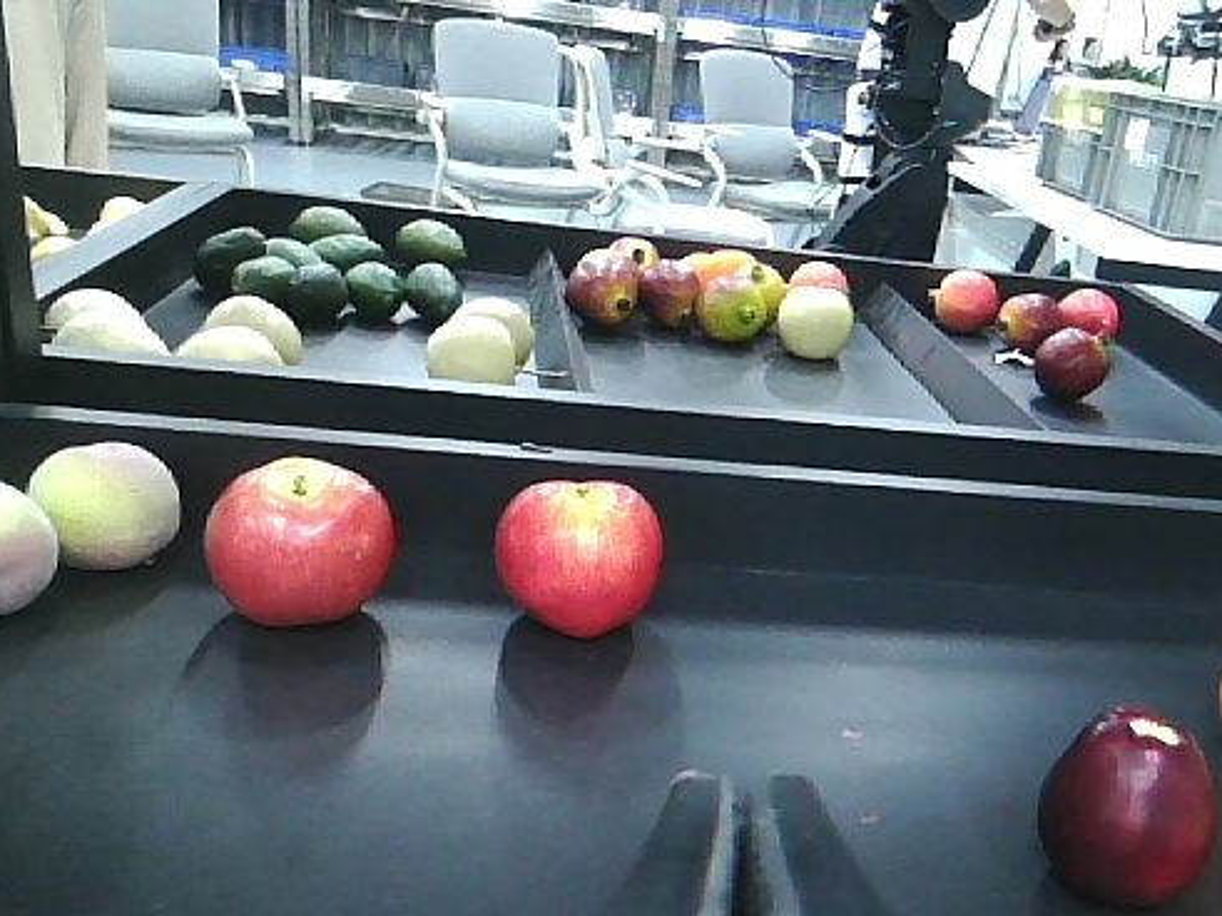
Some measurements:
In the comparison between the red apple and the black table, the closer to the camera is the black table.
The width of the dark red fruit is 3.0 inches.
